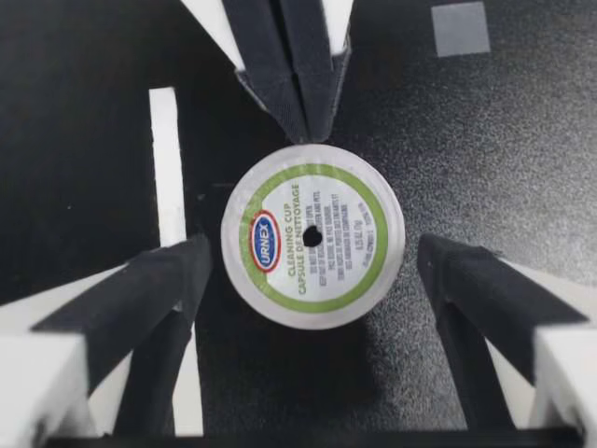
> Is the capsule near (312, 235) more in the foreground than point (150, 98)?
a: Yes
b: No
a
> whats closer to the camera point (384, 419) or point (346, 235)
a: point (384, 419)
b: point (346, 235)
b
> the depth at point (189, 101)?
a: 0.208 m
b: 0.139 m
a
